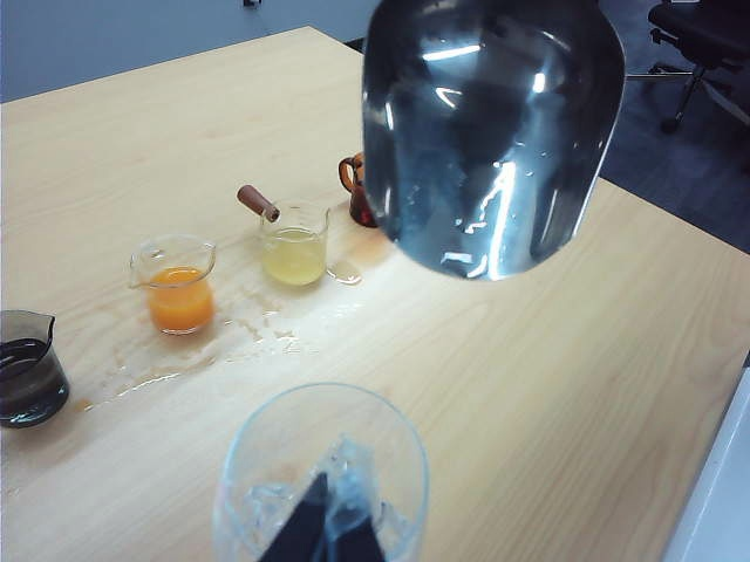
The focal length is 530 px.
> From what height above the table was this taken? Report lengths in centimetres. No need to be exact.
36
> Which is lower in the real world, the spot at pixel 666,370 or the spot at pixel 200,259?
spot at pixel 666,370
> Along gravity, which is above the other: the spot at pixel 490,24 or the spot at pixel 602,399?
spot at pixel 490,24
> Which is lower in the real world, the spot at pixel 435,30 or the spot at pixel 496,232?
spot at pixel 496,232
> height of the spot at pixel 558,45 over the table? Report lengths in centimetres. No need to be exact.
27
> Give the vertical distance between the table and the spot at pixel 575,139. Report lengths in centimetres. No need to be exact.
24
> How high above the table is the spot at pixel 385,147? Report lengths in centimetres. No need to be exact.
23
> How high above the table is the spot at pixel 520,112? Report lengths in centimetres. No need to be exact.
25
